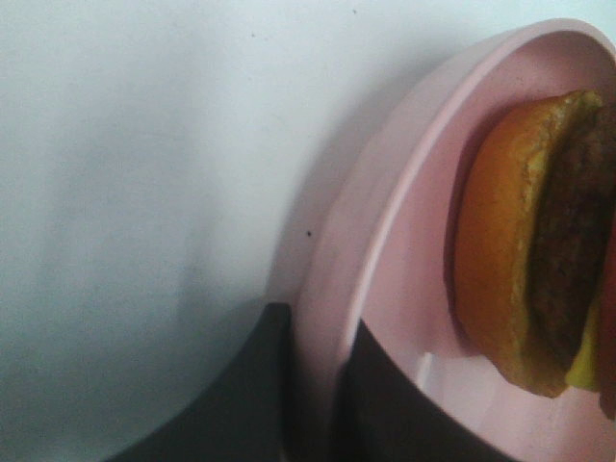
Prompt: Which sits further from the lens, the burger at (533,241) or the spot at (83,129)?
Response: burger at (533,241)

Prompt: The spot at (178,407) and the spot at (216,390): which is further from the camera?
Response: spot at (178,407)

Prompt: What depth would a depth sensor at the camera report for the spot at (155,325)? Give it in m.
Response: 0.101

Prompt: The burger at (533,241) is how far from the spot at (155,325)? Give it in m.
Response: 0.100

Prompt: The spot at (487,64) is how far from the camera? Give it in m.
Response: 0.101

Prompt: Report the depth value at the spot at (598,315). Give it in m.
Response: 0.120

